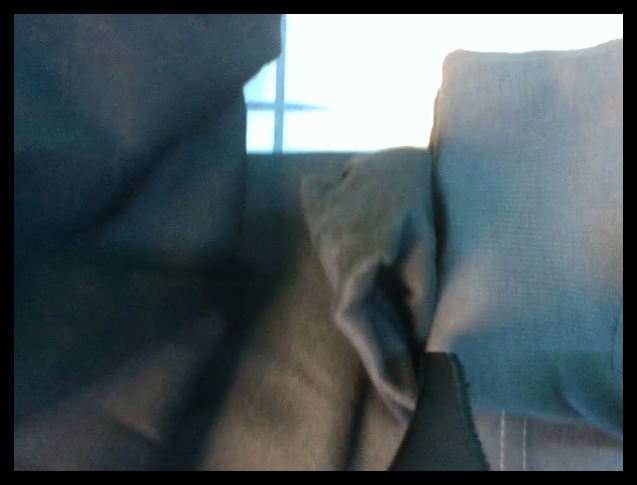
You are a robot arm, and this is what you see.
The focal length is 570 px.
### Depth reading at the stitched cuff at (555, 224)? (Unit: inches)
4.9 inches.

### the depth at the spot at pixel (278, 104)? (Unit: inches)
5.6 inches.

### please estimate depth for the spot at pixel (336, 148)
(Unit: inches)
5.6 inches.

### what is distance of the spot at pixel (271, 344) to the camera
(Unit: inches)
5.2 inches.

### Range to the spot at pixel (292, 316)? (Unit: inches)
5.2 inches.

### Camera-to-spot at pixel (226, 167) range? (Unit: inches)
5.1 inches.

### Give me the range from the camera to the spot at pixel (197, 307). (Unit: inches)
5.1 inches.

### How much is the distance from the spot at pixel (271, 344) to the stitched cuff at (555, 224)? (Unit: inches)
2.7 inches.

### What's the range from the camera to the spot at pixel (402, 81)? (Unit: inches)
5.5 inches.

